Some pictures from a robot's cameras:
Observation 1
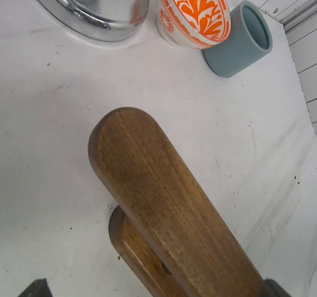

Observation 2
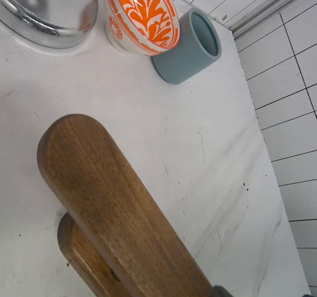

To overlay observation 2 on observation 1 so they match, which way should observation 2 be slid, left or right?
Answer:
right
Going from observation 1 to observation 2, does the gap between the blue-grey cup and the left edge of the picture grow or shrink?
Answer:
shrink
